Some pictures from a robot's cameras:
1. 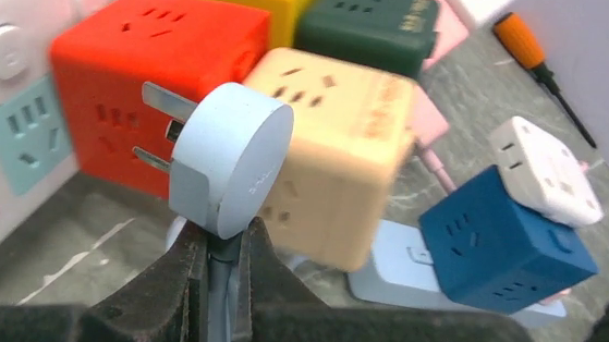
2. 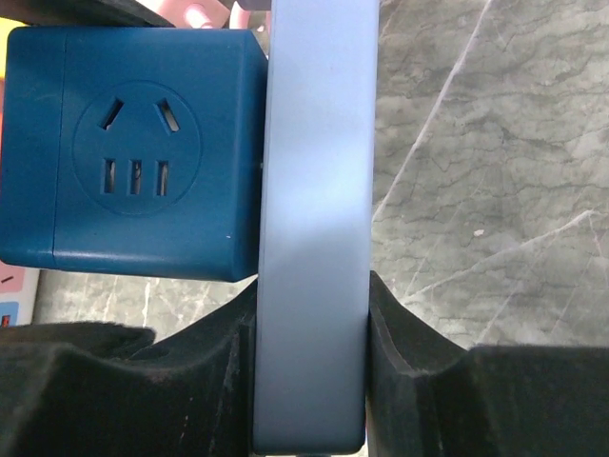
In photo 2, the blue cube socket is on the left.
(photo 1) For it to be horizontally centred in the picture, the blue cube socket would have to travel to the left.
